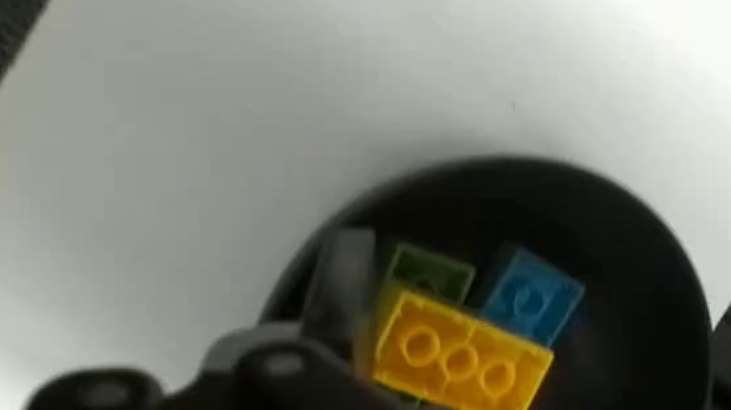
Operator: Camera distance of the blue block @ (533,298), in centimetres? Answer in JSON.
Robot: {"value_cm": 36.1}
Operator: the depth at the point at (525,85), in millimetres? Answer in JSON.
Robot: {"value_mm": 368}
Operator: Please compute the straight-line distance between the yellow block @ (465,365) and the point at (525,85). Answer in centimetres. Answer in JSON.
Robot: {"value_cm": 11.1}
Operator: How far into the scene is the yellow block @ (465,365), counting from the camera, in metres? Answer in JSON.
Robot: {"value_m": 0.333}
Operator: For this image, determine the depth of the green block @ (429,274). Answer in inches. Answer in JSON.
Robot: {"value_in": 13.6}
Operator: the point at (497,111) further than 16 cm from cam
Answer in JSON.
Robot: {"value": true}
